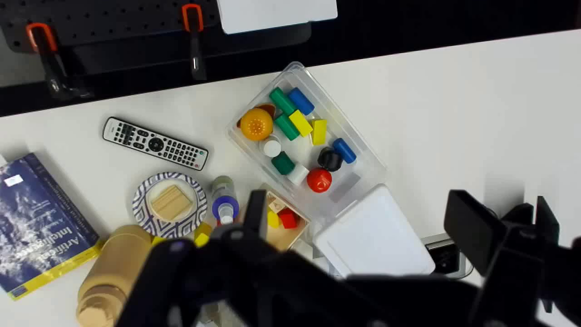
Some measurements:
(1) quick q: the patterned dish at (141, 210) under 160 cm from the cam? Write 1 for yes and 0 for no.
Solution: 1
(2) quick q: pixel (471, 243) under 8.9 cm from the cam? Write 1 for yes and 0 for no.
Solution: 0
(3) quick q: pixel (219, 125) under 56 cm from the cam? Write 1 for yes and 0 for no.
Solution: 0
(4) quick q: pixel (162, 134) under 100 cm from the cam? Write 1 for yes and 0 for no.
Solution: 1
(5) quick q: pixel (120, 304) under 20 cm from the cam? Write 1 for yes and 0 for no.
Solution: 0
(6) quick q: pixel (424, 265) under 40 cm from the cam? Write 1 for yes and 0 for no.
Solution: 0
